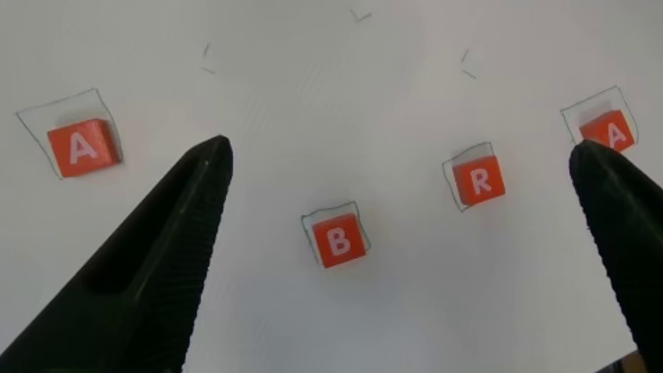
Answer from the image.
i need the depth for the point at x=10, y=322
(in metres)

Looks like 0.298 metres.

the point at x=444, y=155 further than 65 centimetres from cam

No

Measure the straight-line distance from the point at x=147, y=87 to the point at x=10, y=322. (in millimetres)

It comes to 170 millimetres.

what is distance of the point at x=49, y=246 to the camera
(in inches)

Roughly 11.8 inches.

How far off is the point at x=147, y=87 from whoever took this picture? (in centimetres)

30.2 centimetres from the camera.

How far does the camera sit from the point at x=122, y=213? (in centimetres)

The point at x=122, y=213 sits about 30.3 centimetres away.

